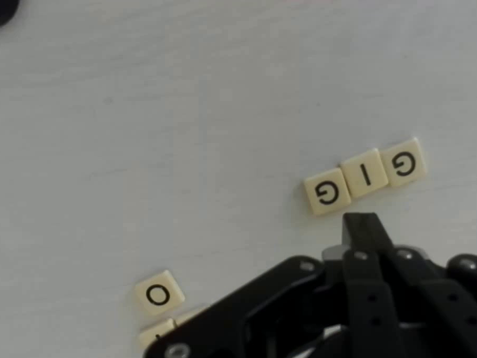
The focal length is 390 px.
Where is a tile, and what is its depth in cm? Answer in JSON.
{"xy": [362, 167], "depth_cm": 18.1}
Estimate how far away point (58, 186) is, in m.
0.169
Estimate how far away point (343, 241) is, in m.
0.161
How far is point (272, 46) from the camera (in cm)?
16.2
